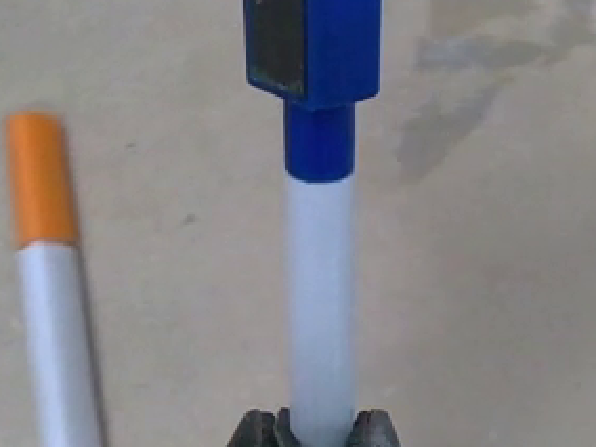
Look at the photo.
Q: Give an estimate of the distance between the point at (515, 422) and the point at (194, 147). Measure in mm. A rough figure will do.
A: 103
Q: Give me the direct distance from the point at (105, 215) to the point at (351, 441). Measure in mm. A rough figure will do.
A: 114
Q: I need to know if the point at (105, 215) is closer than 520 mm to the camera. (yes/no)
A: yes
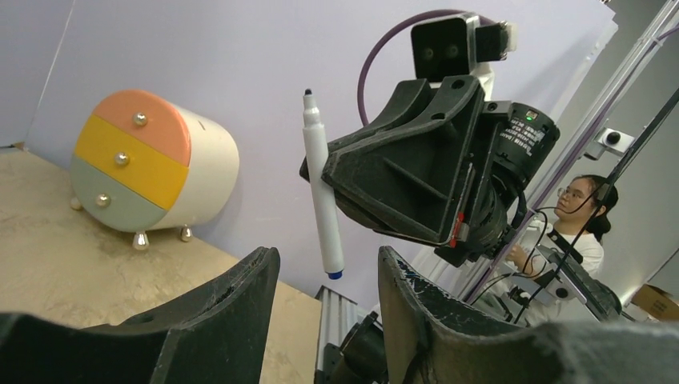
Q: Give an estimate of the distance between the point at (295, 320) and the point at (301, 14). Measure in mm. A rough figure will do.
A: 616
Q: Give me the direct distance from the point at (41, 209) to the point at (86, 281). Measure in mm. A rough figure will do.
A: 187
Q: I need to know if the point at (284, 124) is closer than 1800 mm to the camera. (yes/no)
A: yes
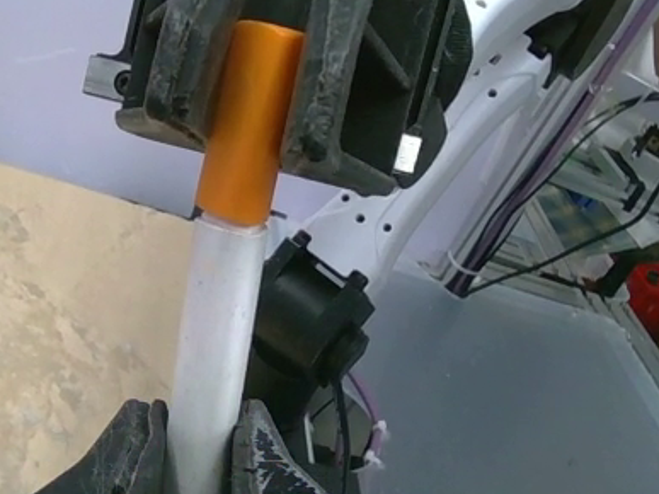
Q: Give an estimate of the distance between the point at (629, 363) and the point at (239, 467). Measure in mm. A rough figure will do.
A: 887
Q: Give me the direct distance from the point at (217, 469) to the point at (96, 457). Measure in mm. A rough figure will do.
A: 26
Q: I need to know if the point at (632, 430) is closer than 1200 mm to the camera. (yes/no)
A: yes
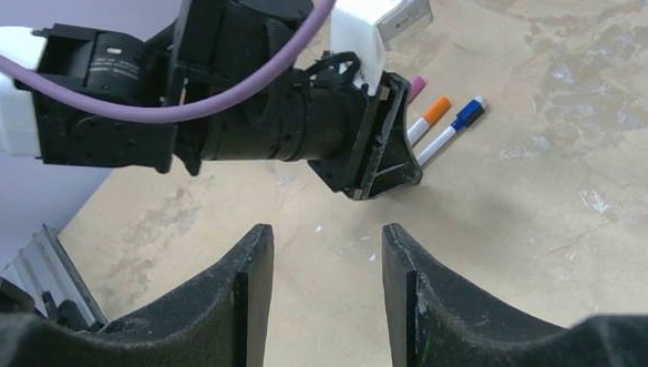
Q: Give an estimate of the distance between the point at (534, 167) and the point at (223, 211). Measure in mm. A rough figure will do.
A: 337
Q: Give me the direct distance from the point at (205, 192) to the point at (44, 242). Measure in mm. A rough figure will do.
A: 305
Q: I need to know if the point at (223, 211) is closer than 1000 mm to the camera. (yes/no)
A: yes
